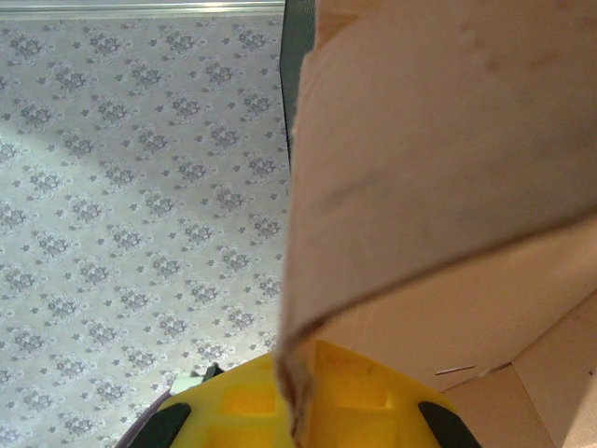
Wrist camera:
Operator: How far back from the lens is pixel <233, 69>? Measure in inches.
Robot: The camera's distance to pixel <233, 69> comes out to 26.3 inches.
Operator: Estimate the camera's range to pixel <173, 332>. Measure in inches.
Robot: Seen from the camera, pixel <173, 332> lies at a depth of 27.2 inches.
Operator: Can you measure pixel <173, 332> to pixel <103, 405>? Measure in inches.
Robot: The segment joining pixel <173, 332> and pixel <103, 405> has a length of 7.5 inches.
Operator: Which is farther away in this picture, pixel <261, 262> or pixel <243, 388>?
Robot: Of pixel <261, 262> and pixel <243, 388>, the camera is farther from pixel <261, 262>.
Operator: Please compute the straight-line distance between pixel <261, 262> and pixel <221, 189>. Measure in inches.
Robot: The distance from pixel <261, 262> to pixel <221, 189> is 6.2 inches.
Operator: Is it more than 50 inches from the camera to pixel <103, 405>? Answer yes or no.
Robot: no
